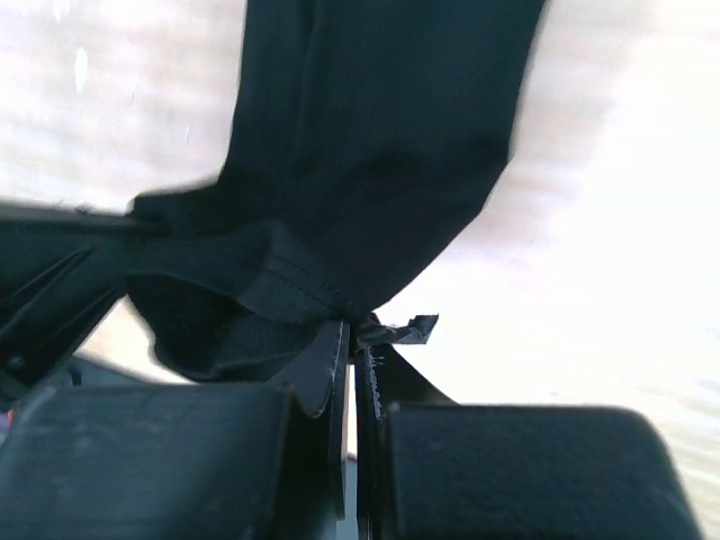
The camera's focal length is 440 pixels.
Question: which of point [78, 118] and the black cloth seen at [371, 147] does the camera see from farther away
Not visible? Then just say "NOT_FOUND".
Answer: Point [78, 118].

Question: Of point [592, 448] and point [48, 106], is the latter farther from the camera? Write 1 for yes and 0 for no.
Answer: 1

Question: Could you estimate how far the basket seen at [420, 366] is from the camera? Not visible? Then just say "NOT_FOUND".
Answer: NOT_FOUND

